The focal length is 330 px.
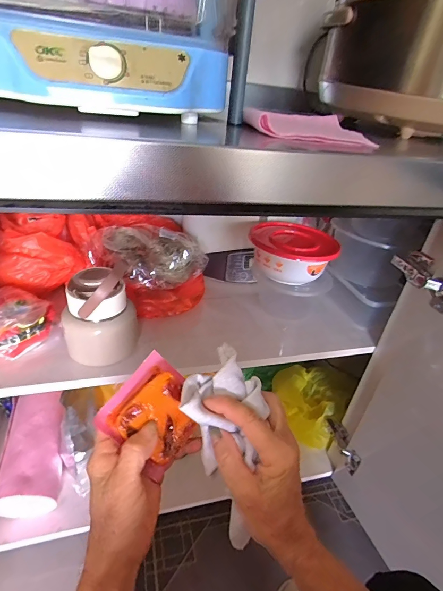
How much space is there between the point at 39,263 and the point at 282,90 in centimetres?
67.4

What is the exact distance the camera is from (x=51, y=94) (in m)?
0.316

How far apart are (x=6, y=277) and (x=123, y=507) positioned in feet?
1.722

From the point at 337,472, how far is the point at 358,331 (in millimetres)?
369

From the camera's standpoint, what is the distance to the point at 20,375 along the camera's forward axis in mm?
513

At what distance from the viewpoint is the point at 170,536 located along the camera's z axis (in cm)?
71.4

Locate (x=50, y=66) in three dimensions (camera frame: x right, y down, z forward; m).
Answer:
(-0.159, -0.213, 0.309)

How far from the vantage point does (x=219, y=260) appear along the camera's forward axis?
2.467 feet

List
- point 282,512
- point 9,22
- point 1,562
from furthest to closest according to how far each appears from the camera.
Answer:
point 1,562, point 9,22, point 282,512

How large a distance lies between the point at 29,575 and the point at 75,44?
882mm

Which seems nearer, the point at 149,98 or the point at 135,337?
the point at 149,98

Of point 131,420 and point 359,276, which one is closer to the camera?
point 131,420

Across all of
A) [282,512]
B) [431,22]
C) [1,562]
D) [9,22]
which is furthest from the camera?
[1,562]

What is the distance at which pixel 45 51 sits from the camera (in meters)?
0.305

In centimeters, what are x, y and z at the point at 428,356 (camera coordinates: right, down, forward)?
(70.1, 20.8, 112.7)

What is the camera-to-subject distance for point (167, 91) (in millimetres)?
335

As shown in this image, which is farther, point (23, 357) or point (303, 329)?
point (303, 329)

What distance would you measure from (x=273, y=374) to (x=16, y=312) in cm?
63.1

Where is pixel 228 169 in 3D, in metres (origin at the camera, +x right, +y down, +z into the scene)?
(0.011, -0.215, 0.567)

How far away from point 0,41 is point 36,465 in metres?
0.682

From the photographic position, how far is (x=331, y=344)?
66.4 cm

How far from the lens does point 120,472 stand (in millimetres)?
257

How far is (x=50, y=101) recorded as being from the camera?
0.321 metres
